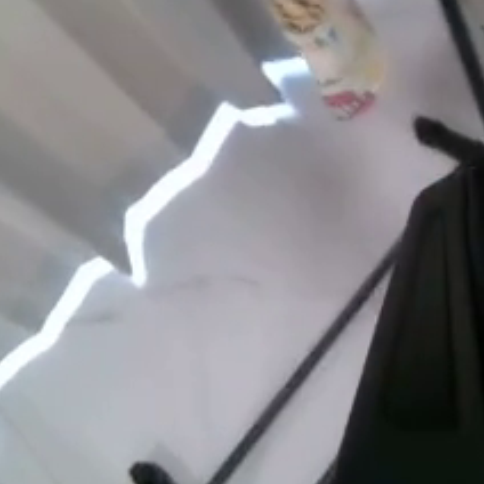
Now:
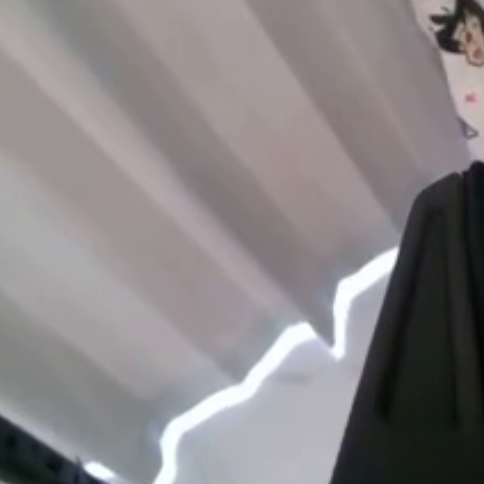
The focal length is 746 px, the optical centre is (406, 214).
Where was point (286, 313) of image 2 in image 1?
[74, 250]
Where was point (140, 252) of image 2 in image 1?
out of view
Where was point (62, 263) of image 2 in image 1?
out of view
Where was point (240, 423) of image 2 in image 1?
[49, 373]
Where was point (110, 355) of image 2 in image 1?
out of view
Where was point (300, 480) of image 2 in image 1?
[124, 411]
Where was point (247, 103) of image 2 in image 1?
out of view
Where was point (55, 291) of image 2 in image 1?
out of view
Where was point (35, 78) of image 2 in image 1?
out of view
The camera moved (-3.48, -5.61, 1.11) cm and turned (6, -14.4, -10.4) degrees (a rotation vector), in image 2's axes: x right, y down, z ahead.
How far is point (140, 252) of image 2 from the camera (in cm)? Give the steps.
Same point in image 1: out of view, so can't triangulate
Depth ≈ 123.1 cm
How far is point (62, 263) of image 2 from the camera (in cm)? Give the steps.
Same point in image 1: out of view, so can't triangulate
Depth ≈ 116.4 cm
